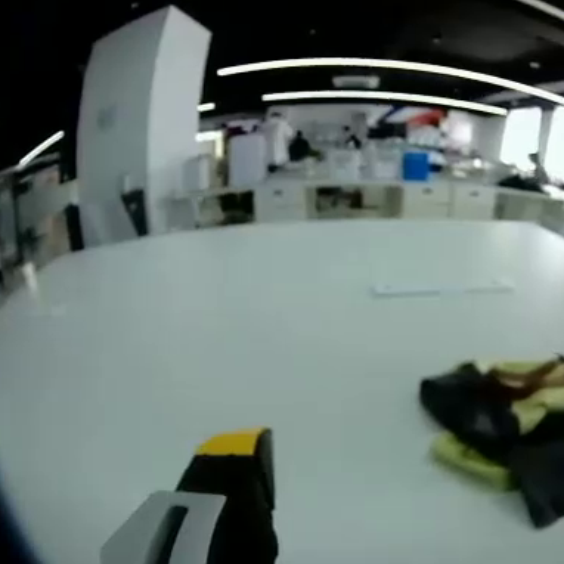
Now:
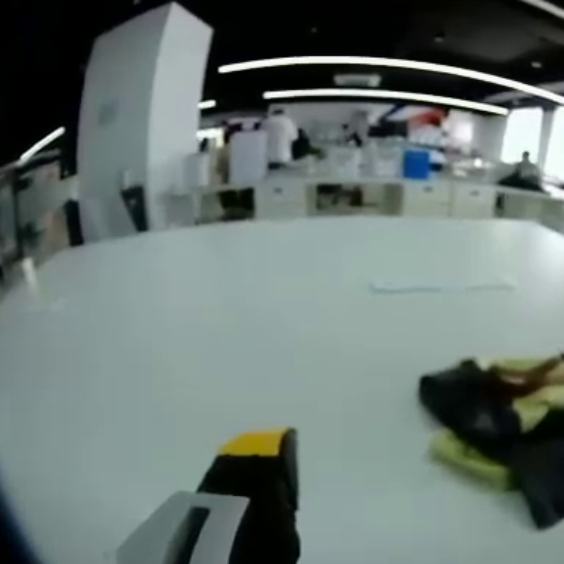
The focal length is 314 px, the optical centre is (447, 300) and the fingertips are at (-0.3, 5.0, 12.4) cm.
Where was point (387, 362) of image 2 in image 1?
[386, 365]
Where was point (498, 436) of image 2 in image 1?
[497, 438]
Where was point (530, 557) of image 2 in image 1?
[529, 557]
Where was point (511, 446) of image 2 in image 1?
[510, 448]
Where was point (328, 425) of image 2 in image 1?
[325, 427]
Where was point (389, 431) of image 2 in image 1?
[389, 433]
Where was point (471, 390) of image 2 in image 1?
[471, 393]
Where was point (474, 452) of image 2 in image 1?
[473, 453]
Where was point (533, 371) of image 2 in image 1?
[532, 374]
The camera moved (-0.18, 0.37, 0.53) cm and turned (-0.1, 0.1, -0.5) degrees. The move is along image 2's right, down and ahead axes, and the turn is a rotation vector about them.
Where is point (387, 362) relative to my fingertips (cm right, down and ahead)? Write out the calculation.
Match in image 1: (386, 365)
Lens distortion: small
Without the rotation = (386, 365) rotated by (0.1, -0.1, 0.5) degrees = (385, 364)
Disparity in x = 385 - 387 = -2 px, too small to triangulate
Depth: about 38.1 cm
Right of the camera: about -7.5 cm
Down from the camera: about 7.7 cm
Offset = (right, down, depth) - fingertips = (-7.5, 7.7, 38.1) - (-0.3, 5.0, 12.4) = (-7.2, 2.7, 25.7) cm
Between the fingers? no
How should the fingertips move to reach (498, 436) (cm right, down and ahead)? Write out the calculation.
Match in image 1: (497, 438)
Lens distortion: too large to triangulate
Depth: about 25.7 cm
Right of the camera: about 4.5 cm
Down from the camera: about 12.0 cm
Offset = (right, down, depth) - fingertips = (4.5, 12.0, 25.7) - (-0.3, 5.0, 12.4) = (4.8, 7.0, 13.3) cm
Between the fingers? no
